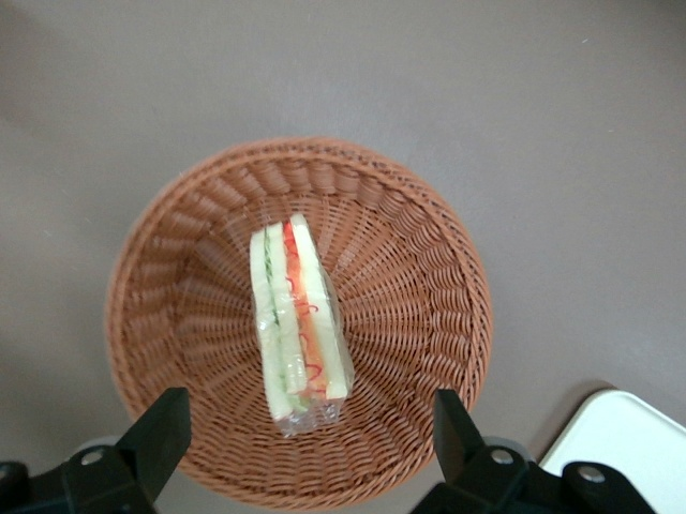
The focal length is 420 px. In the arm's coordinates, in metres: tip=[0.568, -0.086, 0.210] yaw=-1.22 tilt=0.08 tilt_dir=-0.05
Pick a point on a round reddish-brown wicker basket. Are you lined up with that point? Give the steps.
Round reddish-brown wicker basket: pixel (399, 256)
Spot straight below the gripper: (320, 331)
Error right in the picture ≈ 0.065 m
Error up in the picture ≈ 0.039 m
Picture right, in the arm's axes = (cos(yaw), sin(yaw)) = (cos(-1.22), sin(-1.22)) = (0.344, -0.939)
Picture up, in the arm's axes = (-sin(yaw), cos(yaw)) = (0.939, 0.344)
Move = error right × picture right + error up × picture up = 0.065 × (0.344, -0.939) + 0.039 × (0.939, 0.344) = (0.059, -0.048) m
Target = tip + move = (0.568, -0.086) + (0.059, -0.048) = (0.627, -0.134) m
Distance to move = √(0.059² + (-0.048)²) = 0.076 m
Lined up (within 0.02 m)? 0.076 ≥ 0.02, so no
